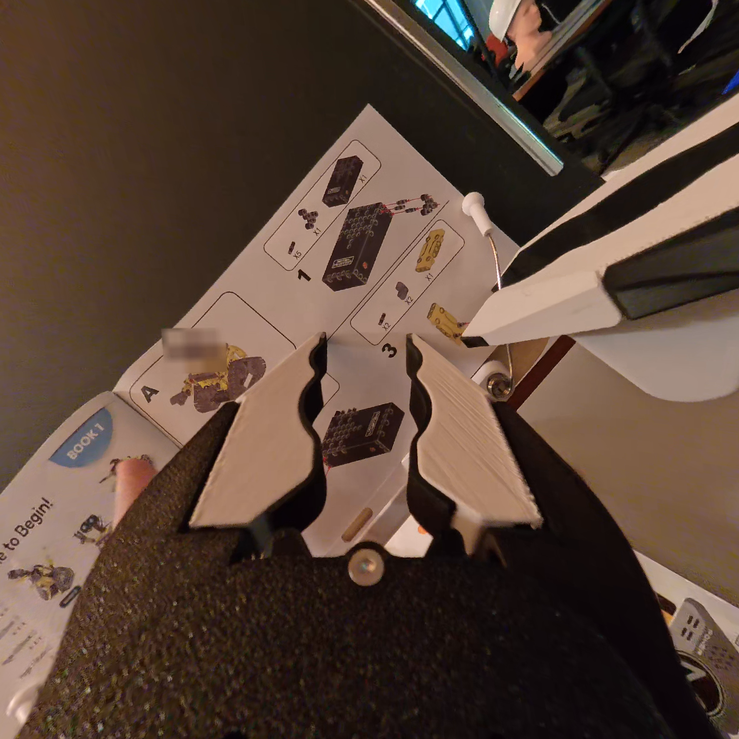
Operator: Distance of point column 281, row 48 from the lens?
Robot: Point column 281, row 48 sits about 0.156m away.
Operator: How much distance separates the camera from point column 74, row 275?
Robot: Its depth is about 0.146m.
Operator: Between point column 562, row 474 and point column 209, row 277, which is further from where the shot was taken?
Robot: Point column 209, row 277 is deeper.
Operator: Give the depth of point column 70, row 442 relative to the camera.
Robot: About 0.140m from the camera.
